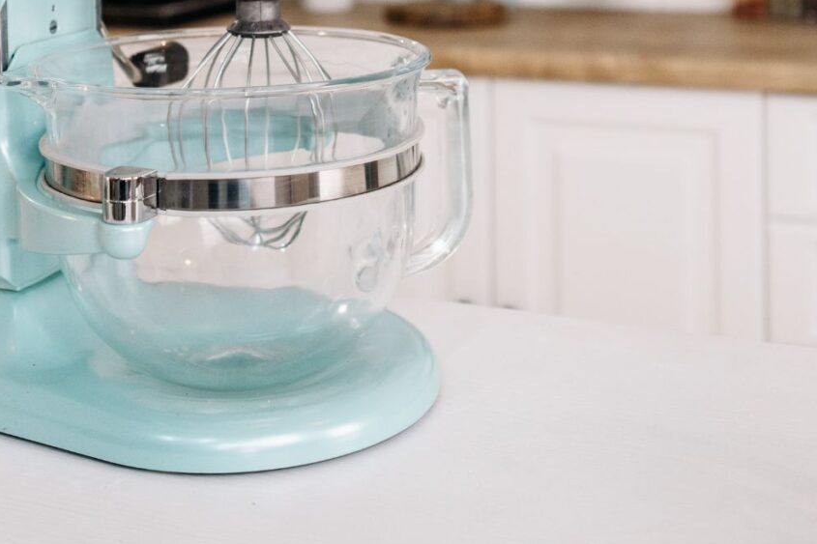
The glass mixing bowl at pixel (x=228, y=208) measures 24.9 centimetres across.
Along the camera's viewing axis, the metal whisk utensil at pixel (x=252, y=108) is 124.1 centimetres out.
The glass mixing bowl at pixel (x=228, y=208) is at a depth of 117.2 centimetres.
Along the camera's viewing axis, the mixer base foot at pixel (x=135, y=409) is 122.8 centimetres out.
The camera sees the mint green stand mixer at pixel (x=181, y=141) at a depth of 124.2 centimetres.
